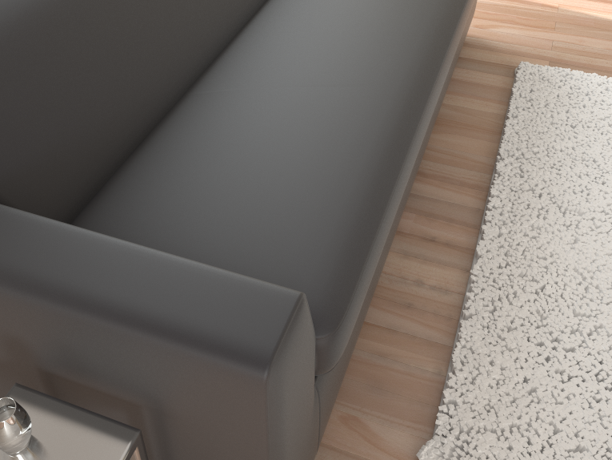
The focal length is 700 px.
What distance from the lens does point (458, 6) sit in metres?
2.07

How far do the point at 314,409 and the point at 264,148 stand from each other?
560mm

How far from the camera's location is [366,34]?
6.29ft

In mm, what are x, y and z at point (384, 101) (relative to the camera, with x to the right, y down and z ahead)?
(191, -312, 1694)

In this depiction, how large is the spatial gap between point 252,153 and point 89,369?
2.00 feet

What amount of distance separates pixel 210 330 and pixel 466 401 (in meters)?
0.84

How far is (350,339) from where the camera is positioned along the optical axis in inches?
61.0

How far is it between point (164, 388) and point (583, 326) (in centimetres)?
114

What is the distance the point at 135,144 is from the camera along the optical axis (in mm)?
1543

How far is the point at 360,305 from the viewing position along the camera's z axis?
1370mm

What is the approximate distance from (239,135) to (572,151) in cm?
121

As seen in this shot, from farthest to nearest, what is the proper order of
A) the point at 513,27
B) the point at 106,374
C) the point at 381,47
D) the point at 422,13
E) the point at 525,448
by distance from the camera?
the point at 513,27 > the point at 422,13 > the point at 381,47 > the point at 525,448 > the point at 106,374

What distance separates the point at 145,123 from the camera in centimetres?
156

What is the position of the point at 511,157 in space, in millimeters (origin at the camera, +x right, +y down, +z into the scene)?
(652, -230, 2238)

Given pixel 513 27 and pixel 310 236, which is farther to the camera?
pixel 513 27

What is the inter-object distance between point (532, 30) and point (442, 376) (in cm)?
177

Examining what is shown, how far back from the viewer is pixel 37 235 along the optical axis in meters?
1.12

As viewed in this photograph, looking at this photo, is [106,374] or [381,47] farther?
[381,47]

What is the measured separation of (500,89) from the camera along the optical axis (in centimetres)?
258

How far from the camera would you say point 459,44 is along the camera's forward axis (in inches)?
96.2

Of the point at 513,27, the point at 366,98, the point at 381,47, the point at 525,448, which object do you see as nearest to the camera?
the point at 525,448

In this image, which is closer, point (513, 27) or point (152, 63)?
point (152, 63)

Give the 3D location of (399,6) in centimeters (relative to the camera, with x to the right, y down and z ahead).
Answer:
(28, -67, 204)
